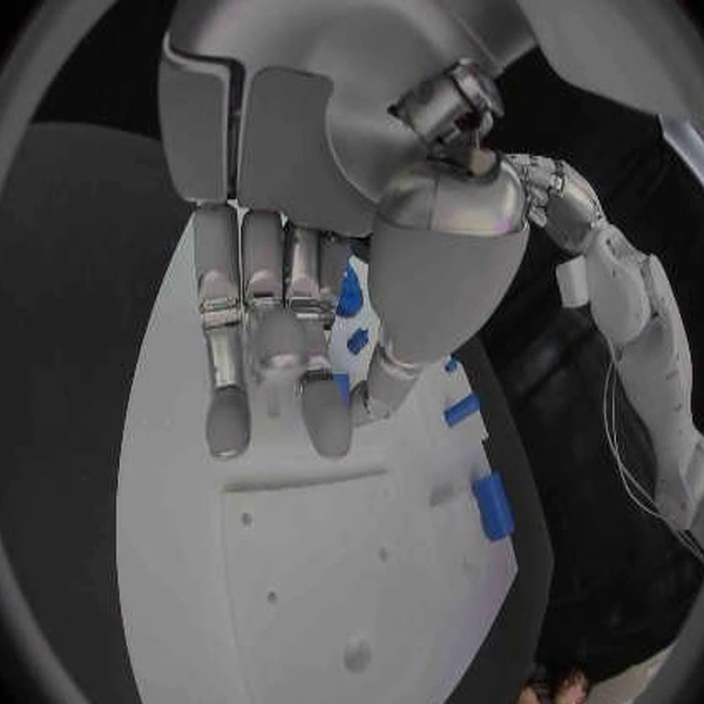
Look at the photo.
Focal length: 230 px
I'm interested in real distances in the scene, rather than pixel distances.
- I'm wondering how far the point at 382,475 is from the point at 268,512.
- 8.0 cm
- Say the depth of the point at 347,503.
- 11.8 cm
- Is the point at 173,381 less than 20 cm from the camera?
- yes
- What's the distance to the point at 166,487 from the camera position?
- 7.3 cm
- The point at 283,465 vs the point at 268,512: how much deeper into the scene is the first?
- 2.2 cm
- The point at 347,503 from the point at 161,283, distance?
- 16.1 cm
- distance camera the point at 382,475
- 14.3 cm
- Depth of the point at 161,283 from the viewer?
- 11.6 cm
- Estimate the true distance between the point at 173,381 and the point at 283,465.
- 6.9 cm
